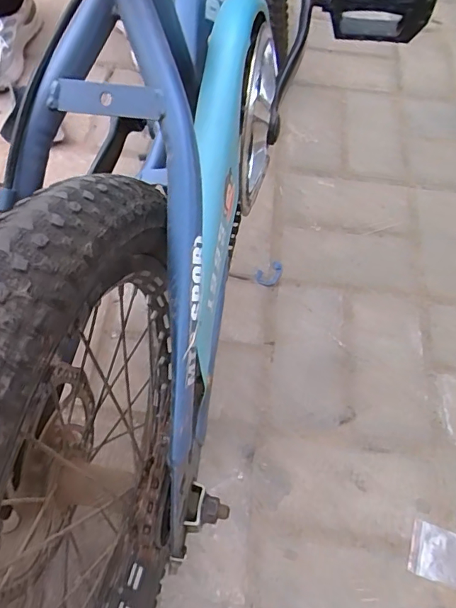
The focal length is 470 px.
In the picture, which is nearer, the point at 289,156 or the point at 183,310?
the point at 183,310

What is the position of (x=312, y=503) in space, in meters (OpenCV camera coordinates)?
(0.090, 0.213, 0.501)

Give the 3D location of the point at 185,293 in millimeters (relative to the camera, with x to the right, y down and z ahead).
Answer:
(-22, -6, 247)

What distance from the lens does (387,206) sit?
691mm

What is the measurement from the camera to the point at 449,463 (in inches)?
20.55

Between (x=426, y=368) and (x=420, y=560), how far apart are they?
0.21 metres

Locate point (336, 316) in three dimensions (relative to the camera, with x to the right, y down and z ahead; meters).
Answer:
(0.140, 0.016, 0.604)

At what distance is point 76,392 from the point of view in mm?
354

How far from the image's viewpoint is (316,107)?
30.96 inches

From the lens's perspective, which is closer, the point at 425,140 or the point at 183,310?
the point at 183,310

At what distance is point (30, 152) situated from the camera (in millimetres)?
255

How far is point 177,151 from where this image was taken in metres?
0.24

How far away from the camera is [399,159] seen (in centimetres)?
73.5

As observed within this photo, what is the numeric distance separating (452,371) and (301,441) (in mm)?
212

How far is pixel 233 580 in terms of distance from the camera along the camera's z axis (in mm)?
461

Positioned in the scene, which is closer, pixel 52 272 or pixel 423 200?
pixel 52 272

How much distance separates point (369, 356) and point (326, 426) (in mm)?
109

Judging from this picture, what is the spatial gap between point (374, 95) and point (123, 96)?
2.289 ft

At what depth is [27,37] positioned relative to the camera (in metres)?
0.79

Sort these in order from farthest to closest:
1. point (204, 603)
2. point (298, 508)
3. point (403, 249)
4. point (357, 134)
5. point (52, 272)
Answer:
point (357, 134), point (403, 249), point (298, 508), point (204, 603), point (52, 272)

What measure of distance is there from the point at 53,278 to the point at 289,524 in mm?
417

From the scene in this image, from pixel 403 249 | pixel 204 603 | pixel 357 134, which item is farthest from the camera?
pixel 357 134

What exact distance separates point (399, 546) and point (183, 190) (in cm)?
43.6
